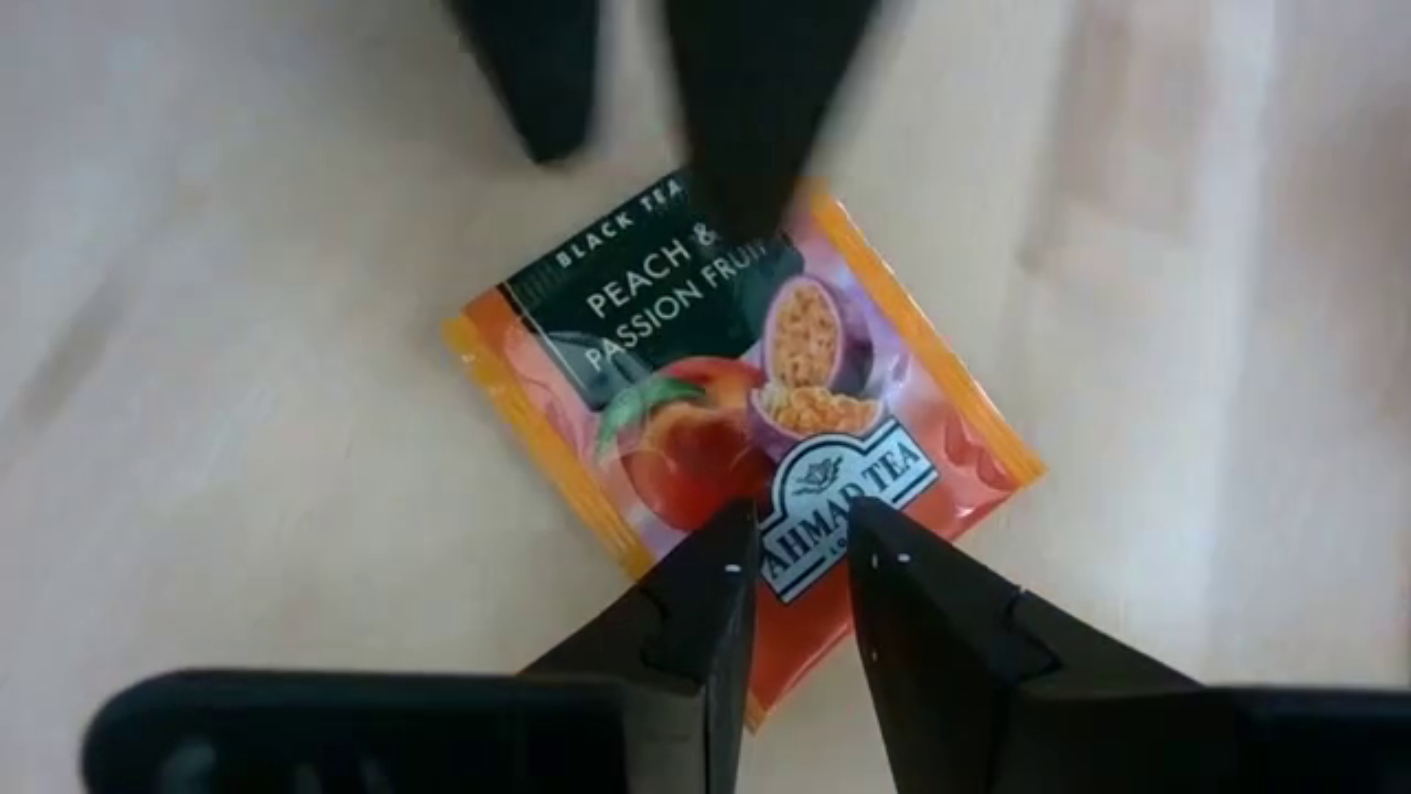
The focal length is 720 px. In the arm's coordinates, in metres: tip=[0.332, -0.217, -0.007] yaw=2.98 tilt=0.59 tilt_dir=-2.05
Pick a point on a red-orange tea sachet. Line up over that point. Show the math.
Red-orange tea sachet: pixel (739, 409)
Going straight down, the gripper lands at: (777, 528)
Offset right in the image ≈ -0.007 m
Offset up in the image ≈ 0.018 m
Image right, in the arm's axes = (cos(yaw), sin(yaw)) = (cos(2.98), sin(2.98)) = (-0.987, 0.161)
Image up, in the arm's axes = (-sin(yaw), cos(yaw)) = (-0.161, -0.987)
Move = offset right × image right + offset up × image up = -0.007 × (-0.987, 0.161) + 0.018 × (-0.161, -0.987) = (0.004, -0.019) m
Target = tip + move = (0.332, -0.217) + (0.004, -0.019) = (0.336, -0.236) m
Length of the move = √(0.004² + (-0.019)²) = 0.019 m
Lined up to begin with (within 0.02 m)? 0.019 < 0.02, so yes
